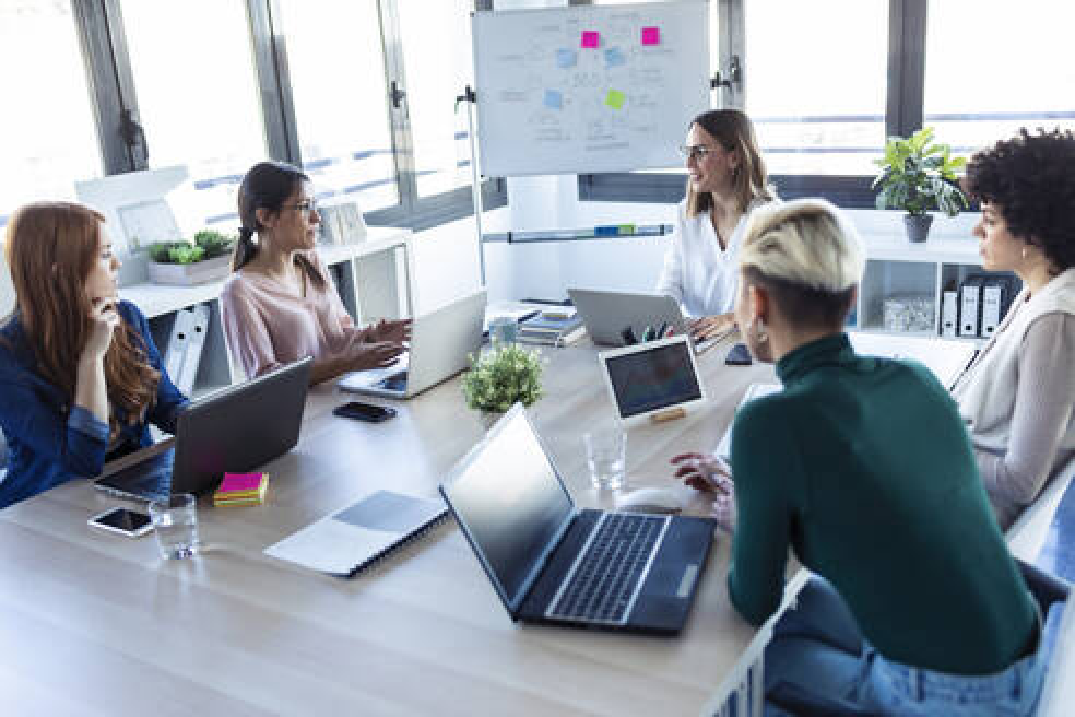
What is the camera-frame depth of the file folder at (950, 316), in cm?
410.2
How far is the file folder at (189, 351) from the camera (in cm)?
338.5
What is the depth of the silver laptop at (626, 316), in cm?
264.6
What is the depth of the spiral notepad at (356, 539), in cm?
173.8
